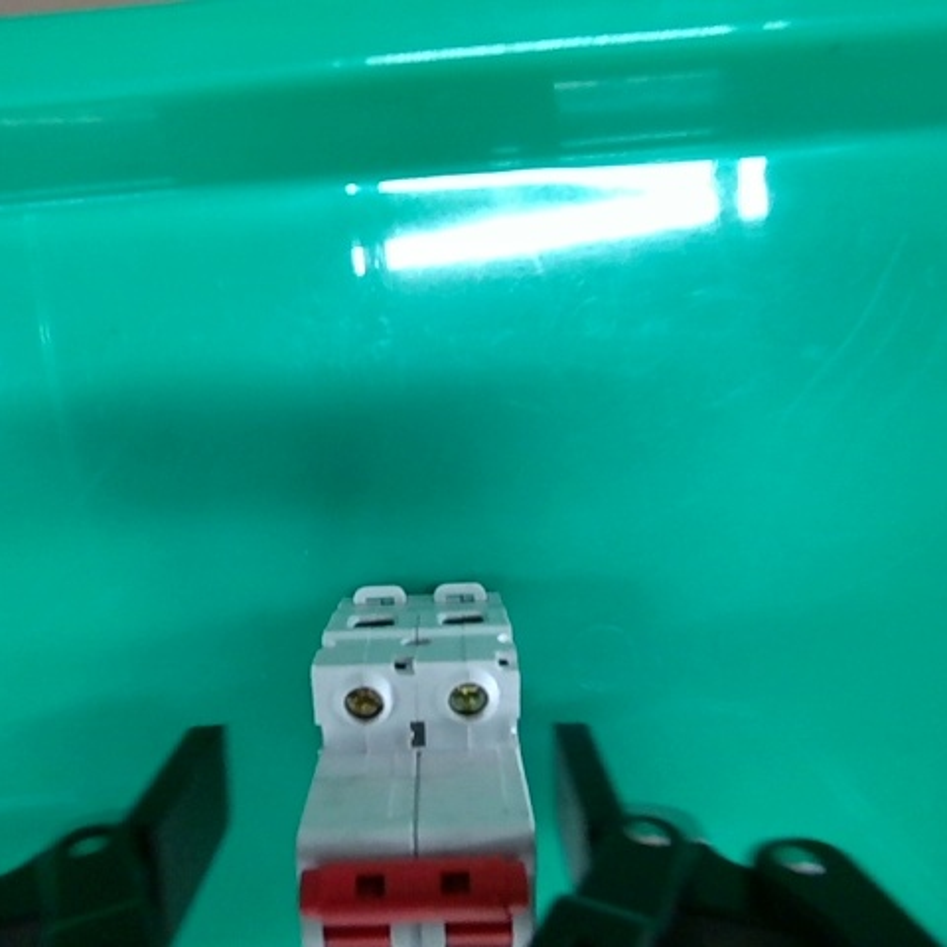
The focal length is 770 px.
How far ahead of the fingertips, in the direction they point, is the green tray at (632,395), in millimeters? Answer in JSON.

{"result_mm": 6}

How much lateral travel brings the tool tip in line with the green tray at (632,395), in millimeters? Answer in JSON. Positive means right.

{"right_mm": 52}

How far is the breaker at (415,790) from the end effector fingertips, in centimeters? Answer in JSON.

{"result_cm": 4.6}

